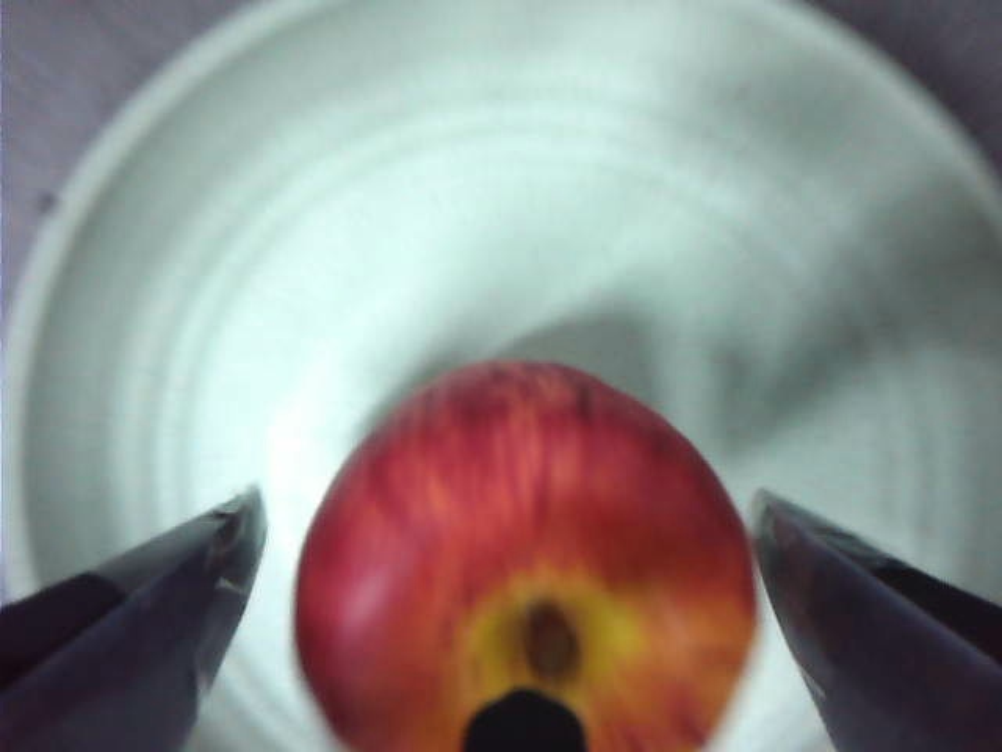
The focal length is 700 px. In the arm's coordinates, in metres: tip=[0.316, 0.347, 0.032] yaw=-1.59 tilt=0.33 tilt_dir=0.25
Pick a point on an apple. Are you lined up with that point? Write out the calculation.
Apple: at (525, 555)
Spot straight below the gripper: (512, 510)
Error right in the image: about 0.006 m
Error up in the image: about 0.007 m (measured in the arm's xy plane; from this camera angle, the point appears below the landing spot)
Image right, in the arm's axes = (cos(yaw), sin(yaw)) = (cos(-1.59), sin(-1.59)) = (-0.019, -1.000)
Image up, in the arm's axes = (-sin(yaw), cos(yaw)) = (1.000, -0.019)
Move = error right * image right + error up * image up = 0.006 * (-0.019, -1.000) + 0.007 * (1.000, -0.019) = (0.007, -0.006) m
New position = tip + move = (0.316, 0.347) + (0.007, -0.006) = (0.323, 0.341) m
Length of the move = sqrt(0.007^2 + (-0.006)^2) = 0.009 m
Lined up (within 0.02 m)? 0.009 < 0.02, so yes
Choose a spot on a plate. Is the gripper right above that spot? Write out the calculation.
Plate: at (472, 206)
Spot straight below the gripper: (512, 510)
Error right in the image: about -0.010 m
Error up in the image: about 0.060 m
Image right, in the arm's axes = (cos(yaw), sin(yaw)) = (cos(-1.59), sin(-1.59)) = (-0.019, -1.000)
Image up, in the arm's axes = (-sin(yaw), cos(yaw)) = (1.000, -0.019)
Move = error right * image right + error up * image up = -0.010 * (-0.019, -1.000) + 0.060 * (1.000, -0.019) = (0.060, 0.009) m
New position = tip + move = (0.316, 0.347) + (0.060, 0.009) = (0.376, 0.356) m
Length of the move = sqrt(0.060^2 + 0.009^2) = 0.061 m
Lined up (within 0.02 m)? 0.061 >= 0.02, so no
